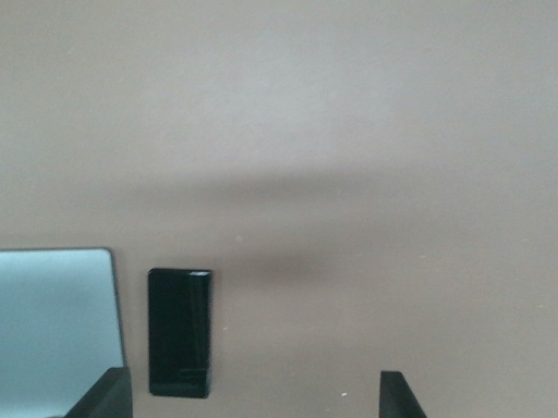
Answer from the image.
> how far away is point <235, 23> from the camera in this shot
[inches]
17.3 inches from the camera.
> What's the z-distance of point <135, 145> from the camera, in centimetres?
46.0 centimetres, roughly.
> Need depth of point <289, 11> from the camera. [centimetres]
About 43.8 centimetres from the camera.
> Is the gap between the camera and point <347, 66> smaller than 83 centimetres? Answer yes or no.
Yes
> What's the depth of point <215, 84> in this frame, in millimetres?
Close to 450 millimetres.
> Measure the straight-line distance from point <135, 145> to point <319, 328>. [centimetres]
Roughly 29.4 centimetres.
